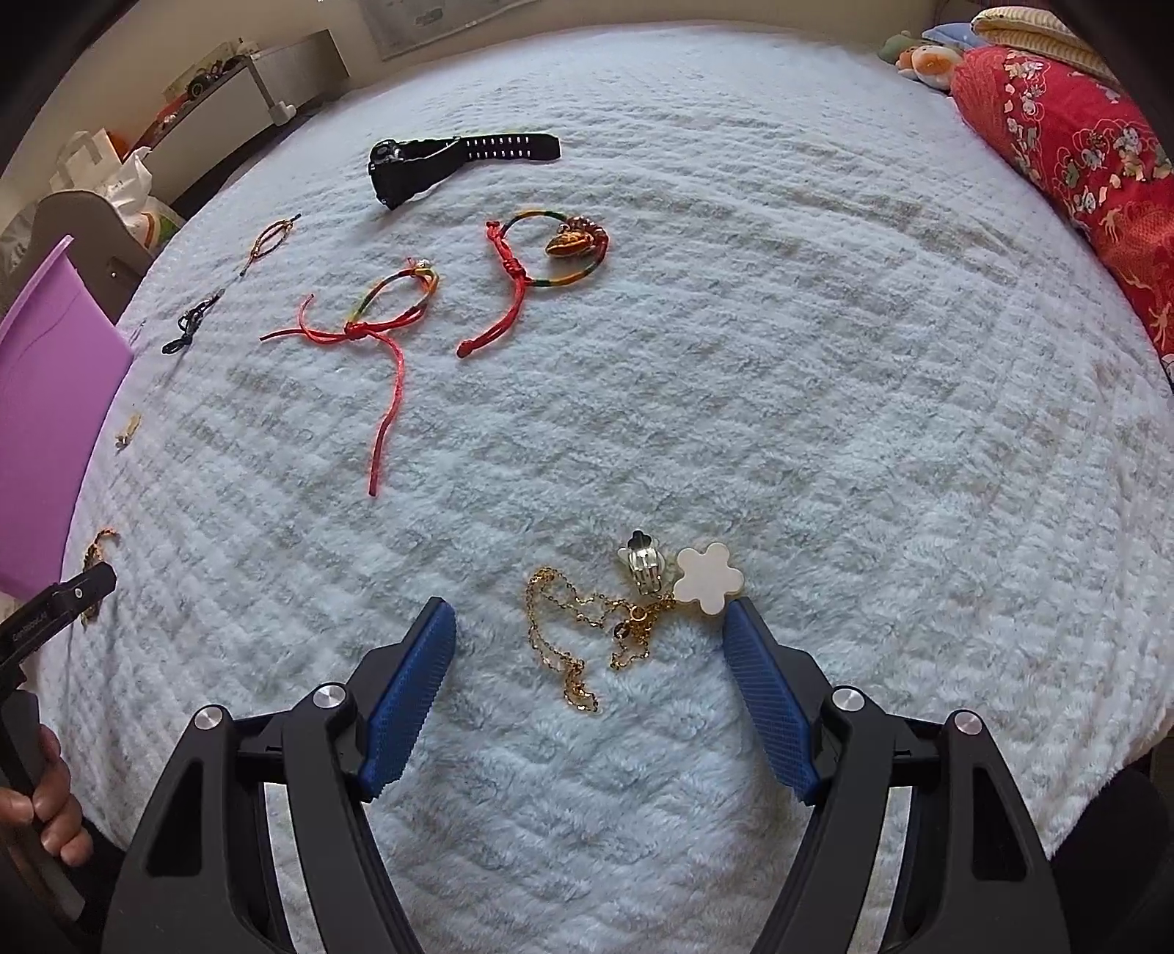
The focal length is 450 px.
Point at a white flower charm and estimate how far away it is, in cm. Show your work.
Pixel: (706, 581)
Edges: (705, 613), (713, 542)
Size in the image = √((713 - 705)² + (613 - 542)²) = 71 px
Physical size ≈ 1.9 cm
Distance = focal length × physical size / size in the image = 450 × 1.9 / 71 = 12.0 cm
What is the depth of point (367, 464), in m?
0.15
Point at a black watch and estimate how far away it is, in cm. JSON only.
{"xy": [401, 170], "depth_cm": 21.8}
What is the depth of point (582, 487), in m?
0.13
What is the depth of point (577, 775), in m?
0.10
